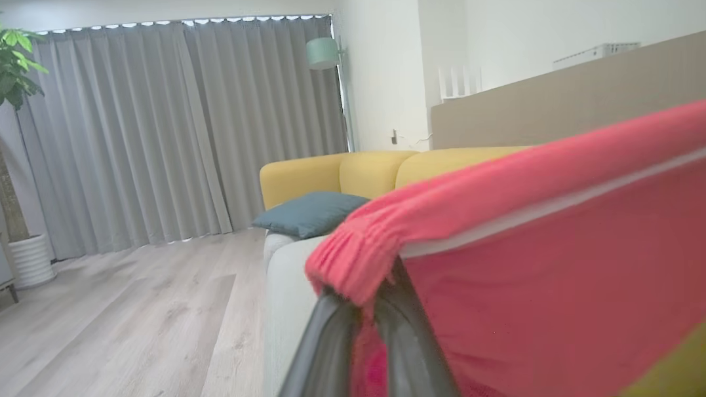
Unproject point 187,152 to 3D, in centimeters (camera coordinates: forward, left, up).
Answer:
(327.6, 165.7, 46.1)

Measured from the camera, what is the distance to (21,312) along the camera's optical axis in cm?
193.1

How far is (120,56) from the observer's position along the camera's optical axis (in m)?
3.041

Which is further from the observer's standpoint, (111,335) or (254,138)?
(254,138)

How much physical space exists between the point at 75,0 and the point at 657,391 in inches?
171.40

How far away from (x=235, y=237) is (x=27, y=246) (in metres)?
1.511

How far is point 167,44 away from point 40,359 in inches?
111.22

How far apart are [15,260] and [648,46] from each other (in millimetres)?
3627

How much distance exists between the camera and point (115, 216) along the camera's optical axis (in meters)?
3.198

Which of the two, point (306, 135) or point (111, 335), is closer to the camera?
point (111, 335)

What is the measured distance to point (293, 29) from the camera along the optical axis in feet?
11.146

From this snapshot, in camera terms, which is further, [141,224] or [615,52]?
[141,224]

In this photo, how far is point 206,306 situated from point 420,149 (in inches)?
57.84

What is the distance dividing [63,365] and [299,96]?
114.07 inches

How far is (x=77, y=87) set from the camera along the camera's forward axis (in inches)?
117.21

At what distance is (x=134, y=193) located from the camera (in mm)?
3222

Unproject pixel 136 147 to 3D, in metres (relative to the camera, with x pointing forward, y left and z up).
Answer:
(3.166, 2.101, 0.498)

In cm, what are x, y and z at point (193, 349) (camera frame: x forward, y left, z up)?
(130.3, 66.3, -62.8)

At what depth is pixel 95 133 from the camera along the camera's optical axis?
306.9 centimetres

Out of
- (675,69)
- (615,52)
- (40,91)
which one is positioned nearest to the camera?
(675,69)

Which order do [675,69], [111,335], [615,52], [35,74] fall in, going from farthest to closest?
[35,74]
[111,335]
[615,52]
[675,69]

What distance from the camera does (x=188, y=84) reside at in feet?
10.502

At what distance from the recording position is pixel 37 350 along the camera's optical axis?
1.443 m
